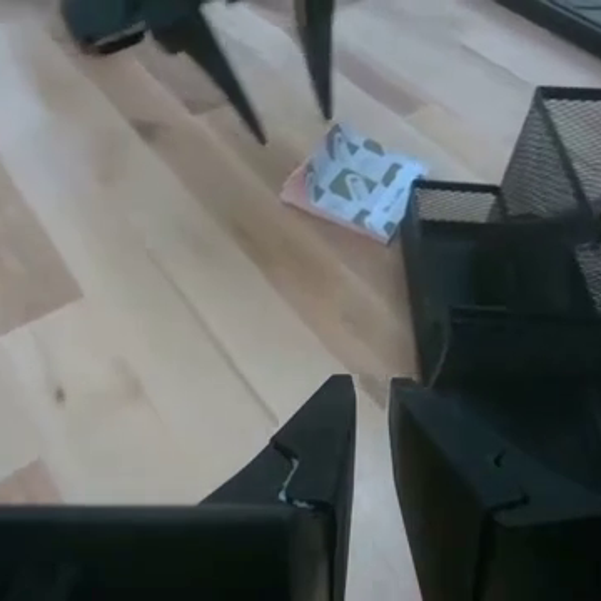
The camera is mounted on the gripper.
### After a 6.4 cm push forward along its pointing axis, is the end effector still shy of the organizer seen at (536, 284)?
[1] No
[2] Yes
[2]

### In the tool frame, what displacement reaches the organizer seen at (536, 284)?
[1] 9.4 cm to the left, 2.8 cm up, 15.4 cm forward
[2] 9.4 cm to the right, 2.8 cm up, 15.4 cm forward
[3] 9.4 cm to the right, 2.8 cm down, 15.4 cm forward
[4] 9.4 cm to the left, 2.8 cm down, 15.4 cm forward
[3]

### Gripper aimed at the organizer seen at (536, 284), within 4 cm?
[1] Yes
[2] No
[2]

